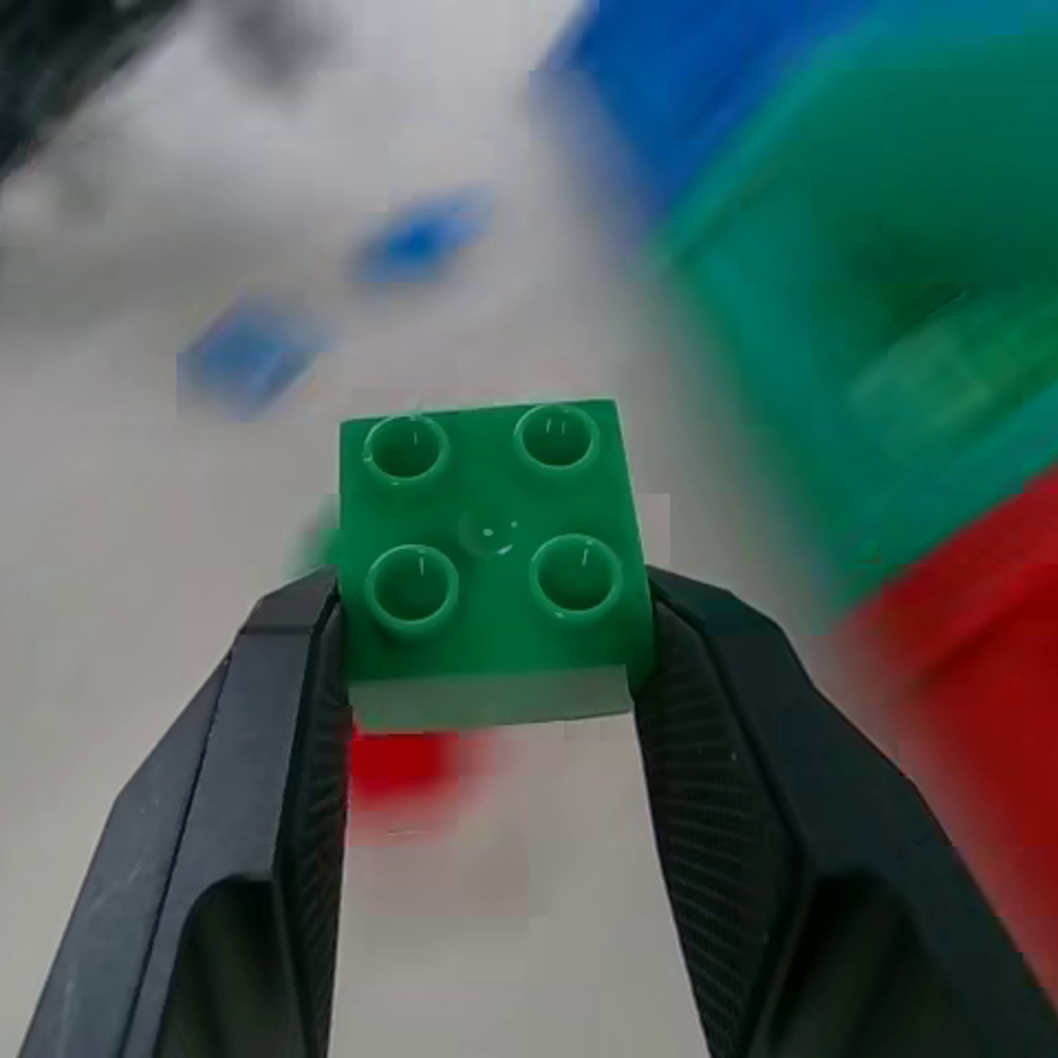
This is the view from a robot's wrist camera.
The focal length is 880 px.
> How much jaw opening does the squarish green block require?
3cm.
